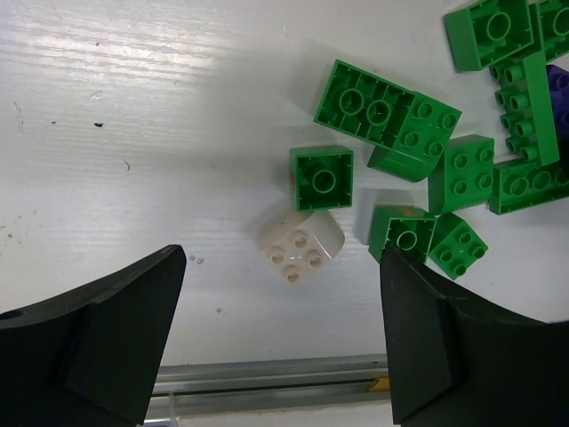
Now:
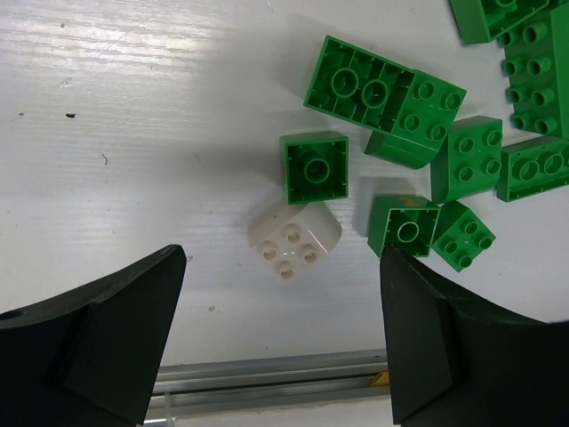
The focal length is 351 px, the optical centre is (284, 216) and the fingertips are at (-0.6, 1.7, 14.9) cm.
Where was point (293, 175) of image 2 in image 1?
[302, 185]
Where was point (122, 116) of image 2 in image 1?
[145, 126]
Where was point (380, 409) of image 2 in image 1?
[378, 413]
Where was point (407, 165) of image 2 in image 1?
[407, 178]
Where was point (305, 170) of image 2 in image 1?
[313, 180]
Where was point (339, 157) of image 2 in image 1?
[344, 169]
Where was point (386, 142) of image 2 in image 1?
[387, 157]
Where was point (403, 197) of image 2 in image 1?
[402, 208]
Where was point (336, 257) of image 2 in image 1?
[338, 264]
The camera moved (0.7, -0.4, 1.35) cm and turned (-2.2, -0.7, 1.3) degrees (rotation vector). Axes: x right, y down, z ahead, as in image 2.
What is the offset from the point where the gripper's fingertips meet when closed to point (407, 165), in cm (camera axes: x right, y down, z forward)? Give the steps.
In image 1: (407, 178)
Lens distortion: small
With the camera's turn undone = (407, 178) rotated by (2.2, 0.7, -1.3) degrees = (411, 161)
Shift in x = 411 - 407 = 4 px, too small to triangulate
Depth ~ 19.5 cm
Right of the camera = (x - centre x) * depth / focal length = (407 - 284) * 19.5 / 351 = 6.8 cm
Down from the camera = (y - centre y) * depth / focal length = (165 - 216) * 19.5 / 351 = -2.8 cm
Offset = (right, down, depth) - fingertips = (6.8, -2.8, 19.5) - (-0.6, 1.7, 14.9) = (7.4, -4.5, 4.6) cm
Is that point where the fingertips would close? no
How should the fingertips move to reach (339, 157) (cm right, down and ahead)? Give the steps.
In image 1: (344, 169)
Lens distortion: small
With the camera's turn undone = (344, 169) rotated by (2.2, 0.7, -1.3) degrees = (348, 154)
Shift in x = 348 - 339 = 9 px, too small to triangulate
Depth ~ 17.6 cm
Right of the camera = (x - centre x) * depth / focal length = (339 - 284) * 17.6 / 351 = 2.8 cm
Down from the camera = (y - centre y) * depth / focal length = (157 - 216) * 17.6 / 351 = -3.0 cm
Offset = (right, down, depth) - fingertips = (2.8, -3.0, 17.6) - (-0.6, 1.7, 14.9) = (3.4, -4.7, 2.7) cm
Is that point where the fingertips would close? no
